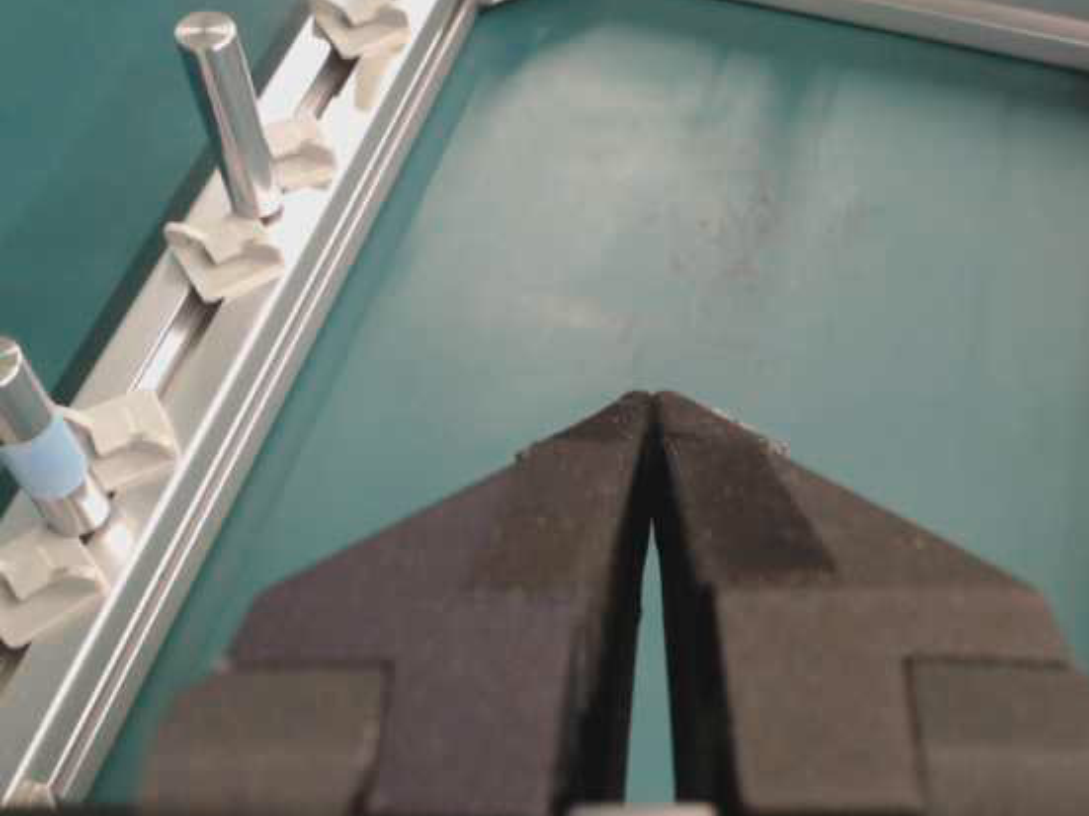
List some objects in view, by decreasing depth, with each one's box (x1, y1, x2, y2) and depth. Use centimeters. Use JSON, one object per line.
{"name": "white plastic holder", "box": [164, 115, 336, 302], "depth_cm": 27.2}
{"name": "silver metal rod", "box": [176, 12, 281, 219], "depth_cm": 24.4}
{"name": "white plastic holder", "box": [0, 389, 180, 648], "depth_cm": 23.0}
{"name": "silver metal rod", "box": [0, 336, 111, 537], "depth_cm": 21.9}

